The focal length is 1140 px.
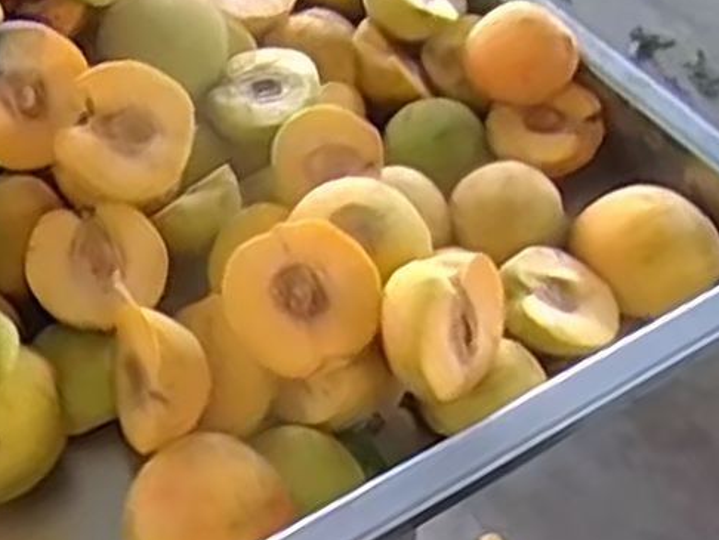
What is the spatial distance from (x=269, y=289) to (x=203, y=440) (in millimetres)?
70

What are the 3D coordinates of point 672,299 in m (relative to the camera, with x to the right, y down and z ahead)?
(0.157, 0.015, 0.583)

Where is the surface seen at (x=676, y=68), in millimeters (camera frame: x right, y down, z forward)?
(383, -243, 1411)

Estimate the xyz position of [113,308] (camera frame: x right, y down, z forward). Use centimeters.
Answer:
(-11.1, 1.7, 51.1)

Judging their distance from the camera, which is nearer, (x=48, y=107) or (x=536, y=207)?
(x=48, y=107)

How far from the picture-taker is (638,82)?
0.654m

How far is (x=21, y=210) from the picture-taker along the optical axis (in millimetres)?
523

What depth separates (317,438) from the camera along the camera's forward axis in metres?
0.501

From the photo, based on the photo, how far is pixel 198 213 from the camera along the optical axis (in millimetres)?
546

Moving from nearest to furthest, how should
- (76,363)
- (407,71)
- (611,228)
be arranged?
1. (76,363)
2. (611,228)
3. (407,71)

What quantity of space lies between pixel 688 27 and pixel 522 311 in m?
1.096

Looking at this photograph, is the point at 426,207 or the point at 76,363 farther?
the point at 426,207

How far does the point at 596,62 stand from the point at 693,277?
0.494 ft

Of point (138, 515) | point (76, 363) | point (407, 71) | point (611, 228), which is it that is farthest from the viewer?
point (407, 71)

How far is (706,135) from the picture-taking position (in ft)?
2.040

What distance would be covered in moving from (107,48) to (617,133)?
0.951ft

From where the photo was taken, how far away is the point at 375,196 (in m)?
0.532

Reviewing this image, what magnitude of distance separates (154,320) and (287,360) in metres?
0.059

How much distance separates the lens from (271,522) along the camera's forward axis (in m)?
0.467

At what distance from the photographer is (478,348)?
51.9cm

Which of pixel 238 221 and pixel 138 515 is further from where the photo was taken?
pixel 238 221

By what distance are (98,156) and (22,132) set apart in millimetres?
45

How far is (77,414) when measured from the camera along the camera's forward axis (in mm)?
510
